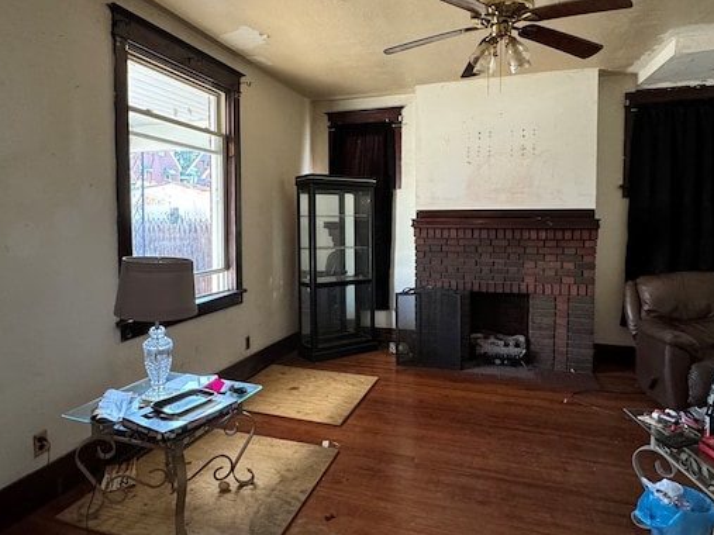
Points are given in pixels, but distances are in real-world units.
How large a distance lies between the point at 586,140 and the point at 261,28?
9.64ft

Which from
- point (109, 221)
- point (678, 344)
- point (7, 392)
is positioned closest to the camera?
point (7, 392)

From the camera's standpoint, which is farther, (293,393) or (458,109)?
(458,109)

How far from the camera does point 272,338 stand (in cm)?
435

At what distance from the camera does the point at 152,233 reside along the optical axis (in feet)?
9.46

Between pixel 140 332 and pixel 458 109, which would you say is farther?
pixel 458 109

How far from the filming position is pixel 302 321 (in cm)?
459

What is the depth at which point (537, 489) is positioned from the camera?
93.6 inches

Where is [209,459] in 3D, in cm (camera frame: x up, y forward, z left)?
(-109, 261, 85)

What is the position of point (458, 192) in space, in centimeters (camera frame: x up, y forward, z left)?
(74, 442, -98)

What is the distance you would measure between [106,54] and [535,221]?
11.8 ft

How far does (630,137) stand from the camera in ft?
13.8

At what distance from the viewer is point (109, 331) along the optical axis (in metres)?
2.50

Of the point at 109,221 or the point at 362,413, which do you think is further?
the point at 362,413

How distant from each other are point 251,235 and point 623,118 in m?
3.59

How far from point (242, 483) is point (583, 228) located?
346 centimetres

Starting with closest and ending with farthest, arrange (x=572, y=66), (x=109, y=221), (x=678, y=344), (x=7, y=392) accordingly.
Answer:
1. (x=7, y=392)
2. (x=109, y=221)
3. (x=678, y=344)
4. (x=572, y=66)

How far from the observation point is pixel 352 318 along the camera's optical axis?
4.78 meters

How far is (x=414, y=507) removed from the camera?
7.26 feet

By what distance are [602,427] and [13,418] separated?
3336 millimetres

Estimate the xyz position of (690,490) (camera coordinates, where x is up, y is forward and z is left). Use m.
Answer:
(-0.94, 2.03, -1.41)

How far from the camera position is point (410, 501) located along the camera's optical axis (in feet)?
7.40

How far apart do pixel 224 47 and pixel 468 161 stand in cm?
240
